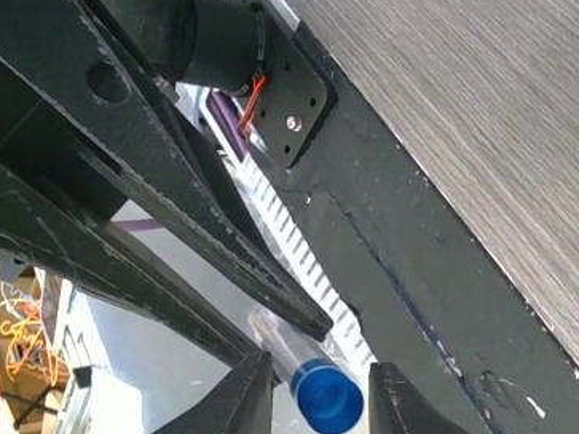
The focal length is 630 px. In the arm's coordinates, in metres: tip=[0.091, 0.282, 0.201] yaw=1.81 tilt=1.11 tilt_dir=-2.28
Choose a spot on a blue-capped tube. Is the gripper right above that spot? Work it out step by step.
Blue-capped tube: pixel (329, 398)
Where the gripper would land: (320, 372)
Gap right in the picture ≈ 0.018 m
Gap up in the picture ≈ -0.001 m
Picture right, in the arm's axes = (cos(yaw), sin(yaw)) = (cos(1.81), sin(1.81)) = (-0.237, 0.972)
Picture up, in the arm's axes = (-sin(yaw), cos(yaw)) = (-0.972, -0.237)
Move = gap right × picture right + gap up × picture up = 0.018 × (-0.237, 0.972) + (-0.001) × (-0.972, -0.237) = (-0.003, 0.018) m
Goal = tip + move = (0.091, 0.282) + (-0.003, 0.018) = (0.088, 0.300) m
Distance to move = √((-0.003)² + 0.018²) = 0.018 m
Lined up (within 0.02 m)? 0.018 < 0.02, so yes
